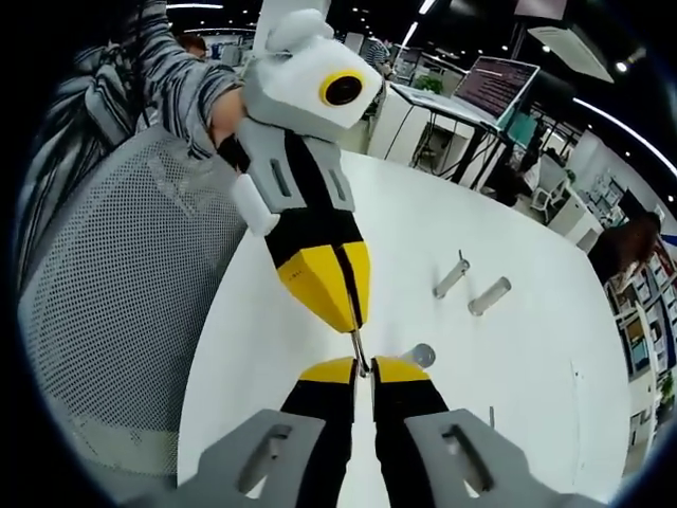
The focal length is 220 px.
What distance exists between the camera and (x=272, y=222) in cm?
10.0

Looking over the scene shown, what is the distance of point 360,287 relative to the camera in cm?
12.1

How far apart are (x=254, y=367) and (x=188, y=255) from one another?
139 millimetres

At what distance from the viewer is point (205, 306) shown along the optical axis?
0.719 feet

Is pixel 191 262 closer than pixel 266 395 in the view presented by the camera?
No

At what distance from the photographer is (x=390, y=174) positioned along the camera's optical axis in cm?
43.3

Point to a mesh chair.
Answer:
[117,319]

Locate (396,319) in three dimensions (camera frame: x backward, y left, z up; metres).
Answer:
(-0.233, -0.048, -0.065)

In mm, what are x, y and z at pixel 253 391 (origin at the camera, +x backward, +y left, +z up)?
(-156, 85, -114)

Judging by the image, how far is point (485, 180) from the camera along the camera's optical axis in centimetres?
179.3

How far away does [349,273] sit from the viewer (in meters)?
0.12

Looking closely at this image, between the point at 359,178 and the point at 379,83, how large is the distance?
28.9cm

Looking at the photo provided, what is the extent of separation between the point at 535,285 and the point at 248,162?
1.604ft

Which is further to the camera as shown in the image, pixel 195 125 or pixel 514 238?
pixel 514 238

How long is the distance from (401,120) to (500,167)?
43.58 inches

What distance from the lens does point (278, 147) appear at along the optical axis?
4.39 inches

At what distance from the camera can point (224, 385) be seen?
15.0cm
